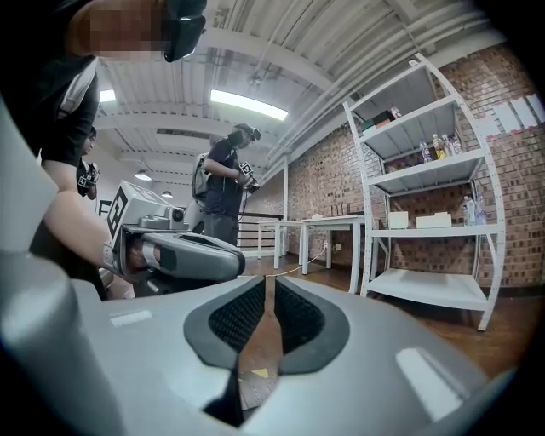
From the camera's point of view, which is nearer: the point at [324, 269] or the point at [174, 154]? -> the point at [324, 269]
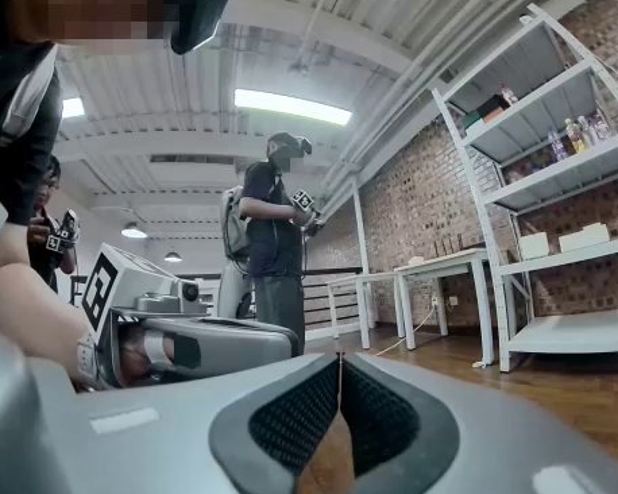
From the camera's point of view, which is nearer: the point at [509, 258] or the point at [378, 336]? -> the point at [509, 258]
